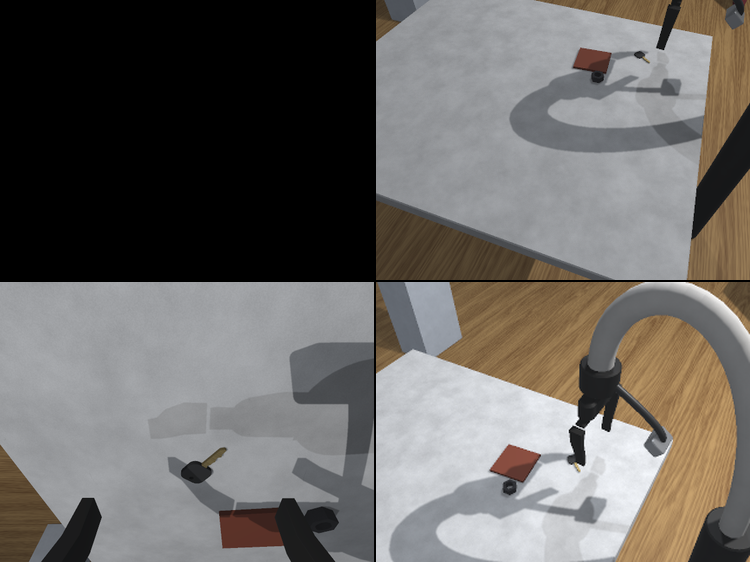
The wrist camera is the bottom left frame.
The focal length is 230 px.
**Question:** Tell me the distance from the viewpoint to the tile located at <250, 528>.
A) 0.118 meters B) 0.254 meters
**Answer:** B

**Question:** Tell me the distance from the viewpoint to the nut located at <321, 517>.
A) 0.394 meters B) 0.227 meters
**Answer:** B

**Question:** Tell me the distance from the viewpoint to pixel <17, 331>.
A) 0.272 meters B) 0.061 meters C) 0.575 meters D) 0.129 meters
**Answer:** D

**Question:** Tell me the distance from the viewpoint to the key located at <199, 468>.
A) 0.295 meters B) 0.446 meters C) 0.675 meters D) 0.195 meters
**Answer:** D

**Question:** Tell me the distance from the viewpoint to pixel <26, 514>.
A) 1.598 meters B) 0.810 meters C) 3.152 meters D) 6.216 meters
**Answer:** A

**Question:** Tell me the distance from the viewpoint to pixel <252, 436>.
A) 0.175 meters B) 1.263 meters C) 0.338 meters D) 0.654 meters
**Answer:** A

